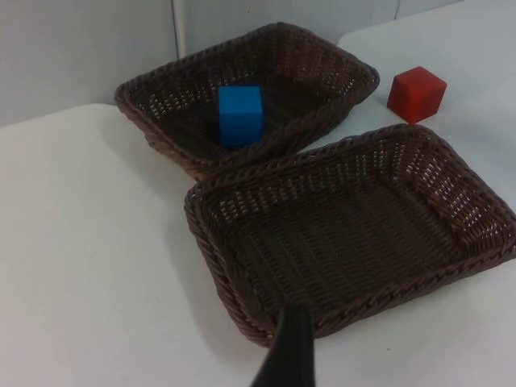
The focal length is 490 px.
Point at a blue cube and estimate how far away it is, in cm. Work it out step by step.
Location: (242, 114)
Edges: (220, 117), (263, 116)
Span in pixels = √((263 − 220)² + (117 − 116)²) = 43 px
True span ≈ 5.0 cm
Distance from the camera = focal length × true span ÷ span in pixels = 490 × 5.0 ÷ 43 = 57.0 cm
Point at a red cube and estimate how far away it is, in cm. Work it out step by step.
Location: (416, 93)
Edges: (394, 80), (438, 110)
Span in pixels = √((438 − 394)² + (110 − 80)²) = 53 px
True span ≈ 7.6 cm
Distance from the camera = focal length × true span ÷ span in pixels = 490 × 7.6 ÷ 53 = 70.3 cm
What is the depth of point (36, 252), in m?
0.51
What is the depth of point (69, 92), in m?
0.65
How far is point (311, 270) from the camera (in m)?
0.49
